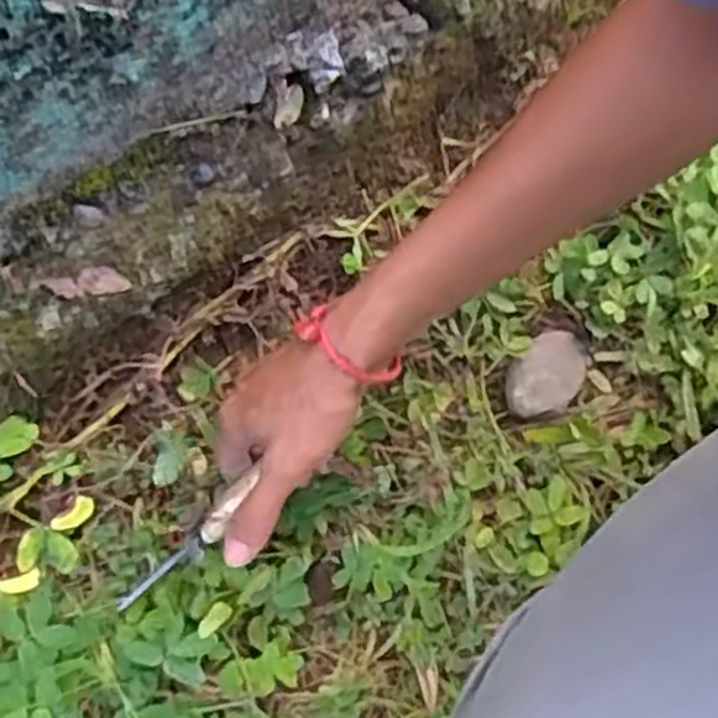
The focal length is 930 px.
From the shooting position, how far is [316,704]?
531mm

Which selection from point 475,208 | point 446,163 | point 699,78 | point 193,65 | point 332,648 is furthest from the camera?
point 446,163

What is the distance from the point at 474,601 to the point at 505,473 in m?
0.076

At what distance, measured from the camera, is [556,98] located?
408mm

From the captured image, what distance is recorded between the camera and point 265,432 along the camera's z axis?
0.458 meters

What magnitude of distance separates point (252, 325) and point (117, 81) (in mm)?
181

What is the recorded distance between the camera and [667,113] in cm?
39.1

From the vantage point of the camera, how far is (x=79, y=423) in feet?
1.785

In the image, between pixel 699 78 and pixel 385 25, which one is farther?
pixel 385 25

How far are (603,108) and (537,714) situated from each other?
25.2 cm

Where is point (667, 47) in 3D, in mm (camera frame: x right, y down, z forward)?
(129, -130, 380)

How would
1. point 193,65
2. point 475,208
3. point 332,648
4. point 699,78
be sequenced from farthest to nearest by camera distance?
point 332,648 > point 193,65 > point 475,208 > point 699,78

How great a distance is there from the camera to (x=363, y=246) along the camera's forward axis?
580 millimetres

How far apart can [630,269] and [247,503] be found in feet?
0.943

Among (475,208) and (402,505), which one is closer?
(475,208)

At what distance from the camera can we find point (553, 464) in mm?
559

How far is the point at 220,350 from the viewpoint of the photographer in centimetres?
57.2

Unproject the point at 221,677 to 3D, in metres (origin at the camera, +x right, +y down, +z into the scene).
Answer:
(-0.074, 0.172, 0.518)

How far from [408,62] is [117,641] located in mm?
352

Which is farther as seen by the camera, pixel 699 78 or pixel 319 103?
pixel 319 103

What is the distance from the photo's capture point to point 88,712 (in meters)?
0.512

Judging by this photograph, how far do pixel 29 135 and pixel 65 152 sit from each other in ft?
0.097

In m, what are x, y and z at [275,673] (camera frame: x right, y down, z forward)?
(-0.045, 0.171, 0.522)
